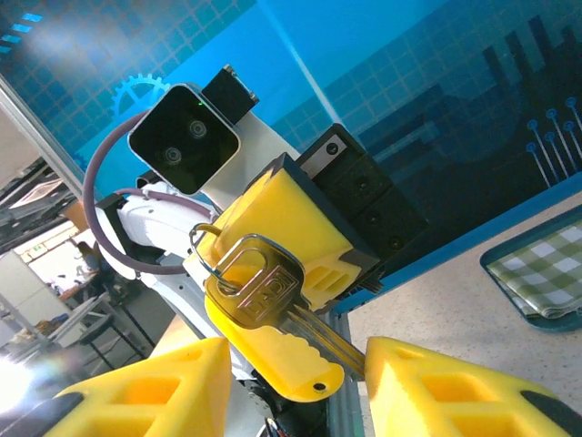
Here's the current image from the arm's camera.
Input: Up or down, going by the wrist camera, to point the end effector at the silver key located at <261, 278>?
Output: up
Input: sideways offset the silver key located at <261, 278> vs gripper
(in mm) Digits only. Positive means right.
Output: -9
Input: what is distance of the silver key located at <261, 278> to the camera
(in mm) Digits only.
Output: 88
